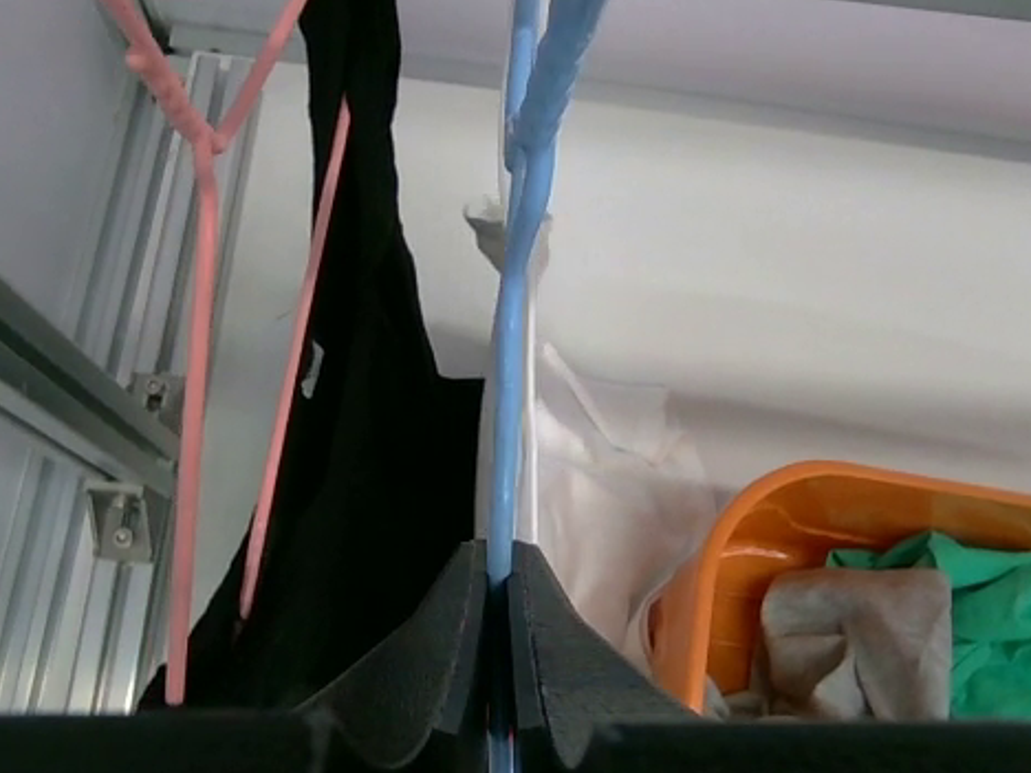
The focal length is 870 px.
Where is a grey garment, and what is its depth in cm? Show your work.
Position in the image: (853, 639)
Opposite edges: (765, 645), (950, 645)
Apparent span = 950 - 765 = 185 px
True span ≈ 10.4 cm
Distance from the camera = focal length · true span / apparent span = 870 · 10.4 / 185 = 48.9 cm
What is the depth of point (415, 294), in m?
0.441
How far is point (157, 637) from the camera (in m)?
0.540
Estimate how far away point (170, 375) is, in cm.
54.9
